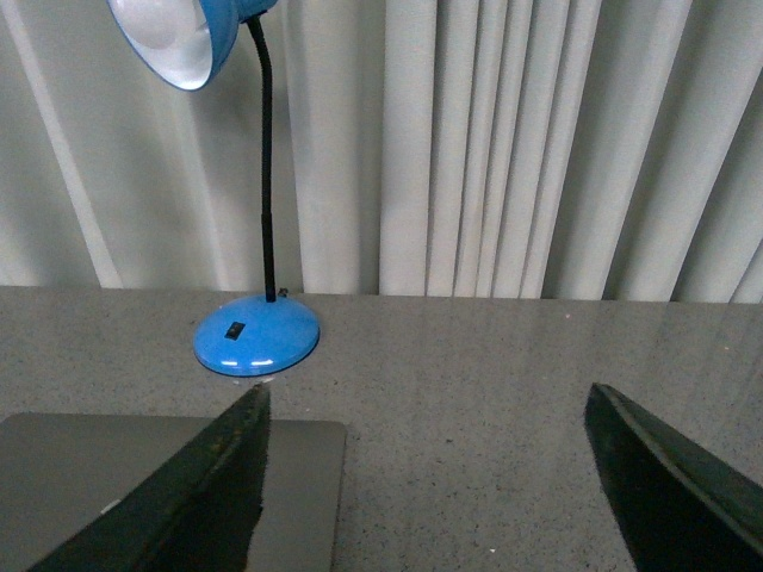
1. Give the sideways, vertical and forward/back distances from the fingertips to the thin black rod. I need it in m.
0.123 to the left, then 0.067 up, then 0.400 forward
